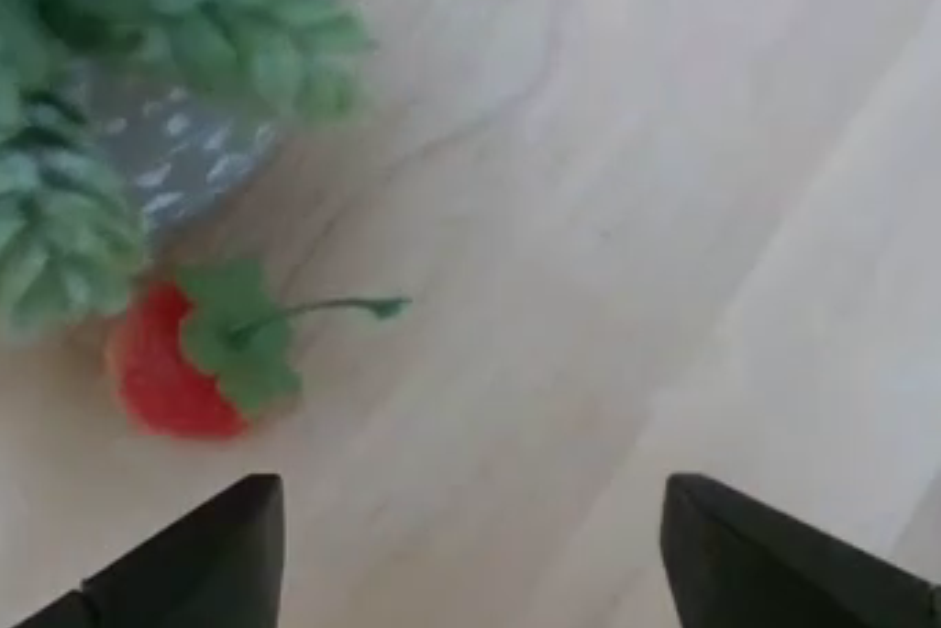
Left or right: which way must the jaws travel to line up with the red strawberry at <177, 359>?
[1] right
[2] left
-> 2
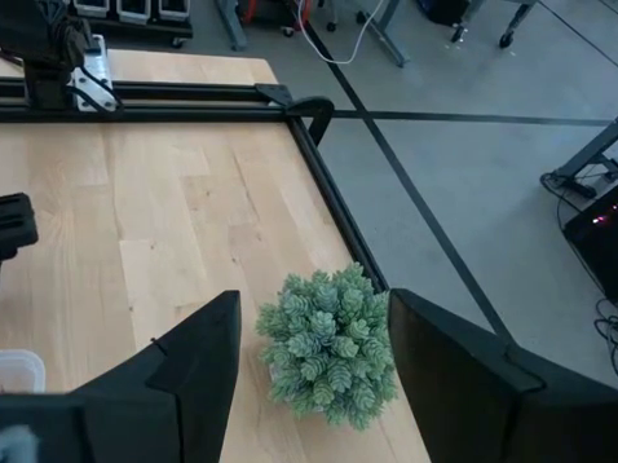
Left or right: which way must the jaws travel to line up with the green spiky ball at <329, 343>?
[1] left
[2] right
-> 2
